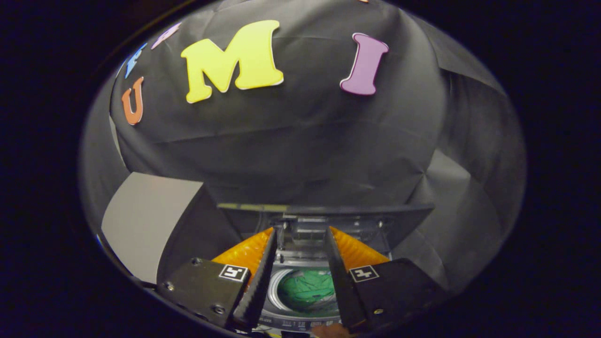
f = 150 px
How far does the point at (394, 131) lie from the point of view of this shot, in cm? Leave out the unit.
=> 48.7
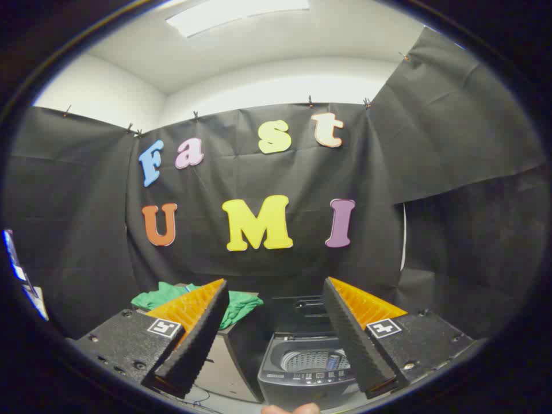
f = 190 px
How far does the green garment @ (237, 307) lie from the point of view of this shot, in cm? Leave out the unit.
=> 50.4
